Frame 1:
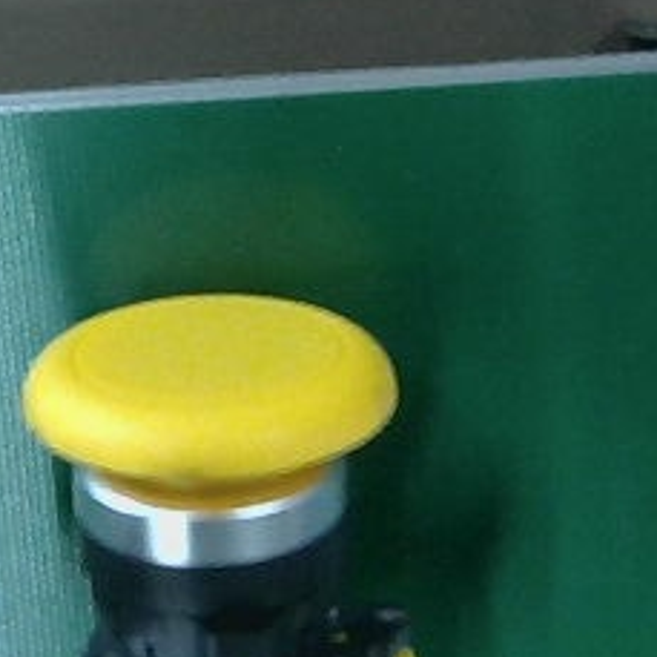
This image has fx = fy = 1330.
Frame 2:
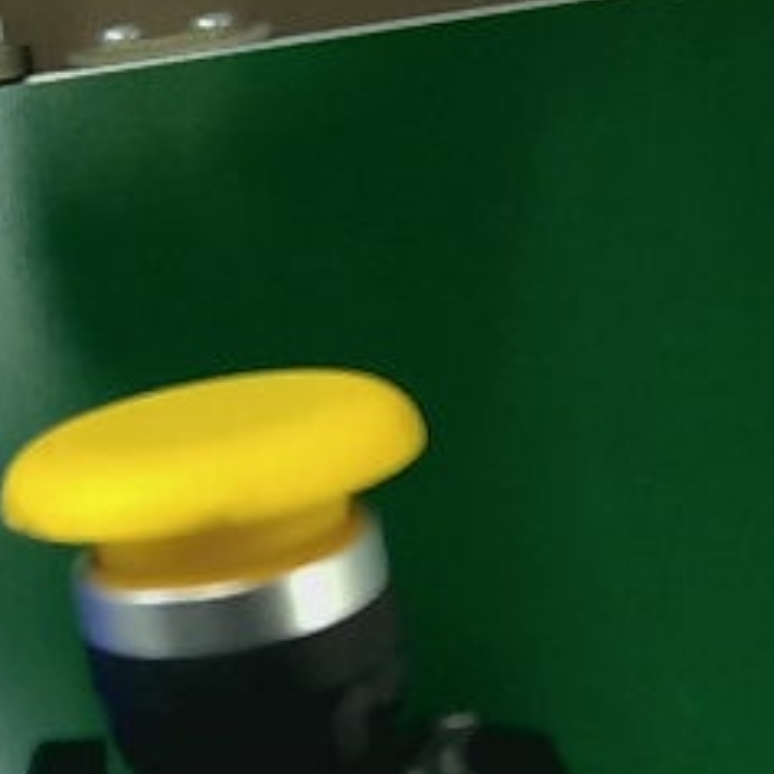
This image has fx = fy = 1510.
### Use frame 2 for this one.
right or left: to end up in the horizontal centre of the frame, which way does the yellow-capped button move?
right

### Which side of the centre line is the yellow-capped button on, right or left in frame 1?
left

